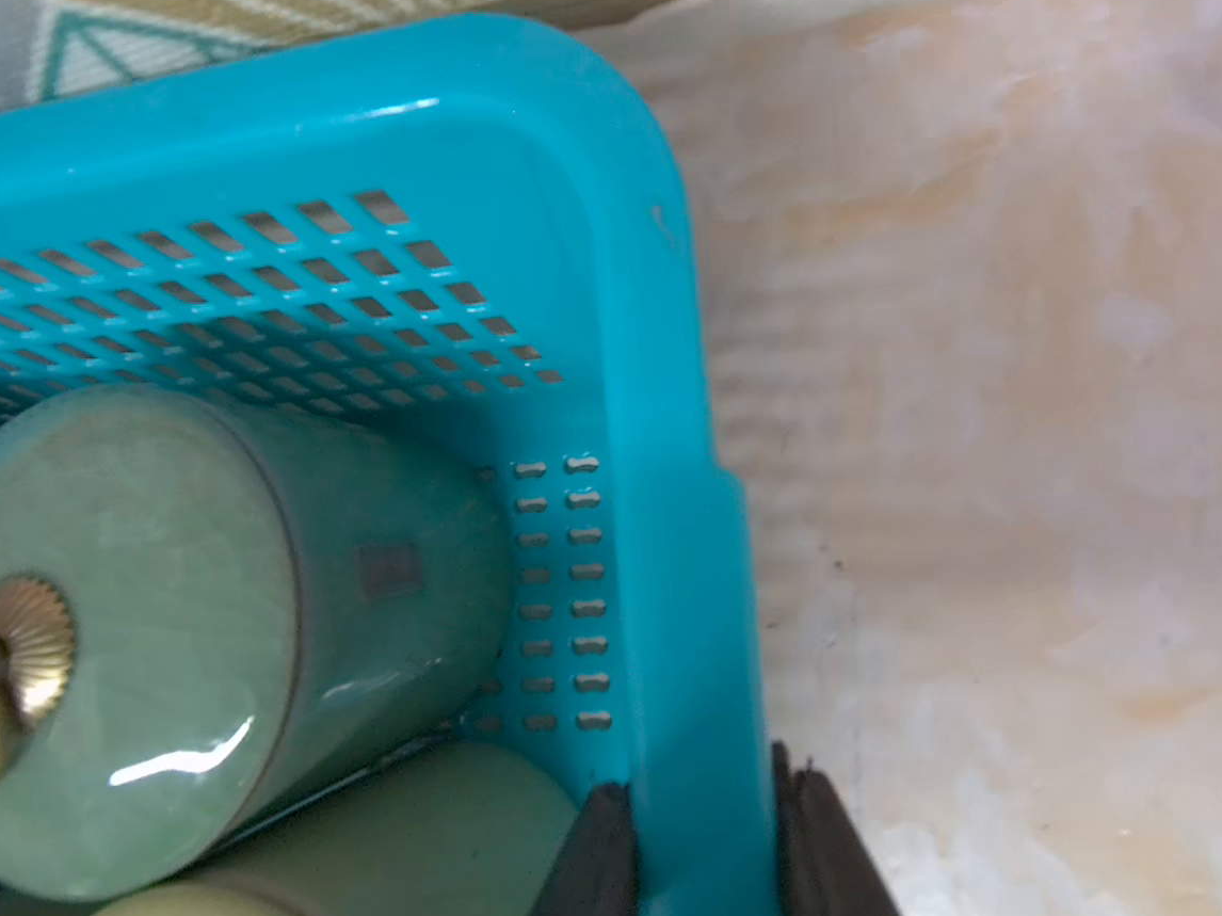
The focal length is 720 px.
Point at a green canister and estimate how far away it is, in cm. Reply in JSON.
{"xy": [208, 593], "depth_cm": 11.8}
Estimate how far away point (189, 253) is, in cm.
13.3
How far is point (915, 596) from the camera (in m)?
0.181
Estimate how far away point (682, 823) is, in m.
0.083
